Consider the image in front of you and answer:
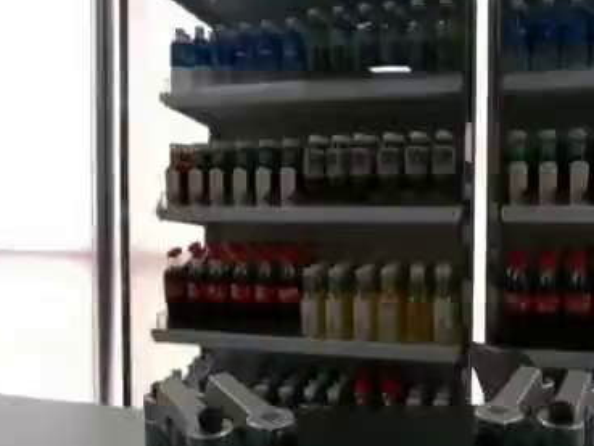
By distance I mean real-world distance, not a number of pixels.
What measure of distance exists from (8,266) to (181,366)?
3.326 feet

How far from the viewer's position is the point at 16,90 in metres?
2.631

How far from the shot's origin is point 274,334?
1.482 metres

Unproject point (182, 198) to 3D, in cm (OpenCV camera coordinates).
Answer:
(-33.7, -7.0, 165.1)

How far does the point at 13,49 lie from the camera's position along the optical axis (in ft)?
8.631

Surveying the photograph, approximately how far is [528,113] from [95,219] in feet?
6.073

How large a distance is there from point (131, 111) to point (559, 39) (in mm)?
1770

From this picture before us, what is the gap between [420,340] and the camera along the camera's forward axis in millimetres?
1365

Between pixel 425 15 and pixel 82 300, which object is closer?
pixel 425 15

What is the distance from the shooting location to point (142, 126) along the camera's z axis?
2411mm

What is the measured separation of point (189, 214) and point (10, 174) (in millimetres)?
1476

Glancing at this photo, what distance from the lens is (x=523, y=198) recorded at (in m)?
1.278

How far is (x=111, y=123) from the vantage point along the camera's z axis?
243.9 centimetres

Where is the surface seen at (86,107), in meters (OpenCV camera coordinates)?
(-0.931, -0.513, 2.514)

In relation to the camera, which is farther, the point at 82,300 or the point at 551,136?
the point at 82,300

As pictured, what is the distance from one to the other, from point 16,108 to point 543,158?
236.3 cm

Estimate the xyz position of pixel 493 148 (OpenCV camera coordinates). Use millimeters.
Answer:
(461, -173, 1216)

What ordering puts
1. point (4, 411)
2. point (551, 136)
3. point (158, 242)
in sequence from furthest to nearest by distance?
point (158, 242) > point (551, 136) > point (4, 411)

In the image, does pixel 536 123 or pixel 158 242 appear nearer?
pixel 536 123

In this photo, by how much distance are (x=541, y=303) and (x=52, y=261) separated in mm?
2185

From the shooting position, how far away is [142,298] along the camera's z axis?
2399mm

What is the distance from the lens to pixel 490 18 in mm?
1221

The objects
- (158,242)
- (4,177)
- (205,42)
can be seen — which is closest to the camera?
(205,42)
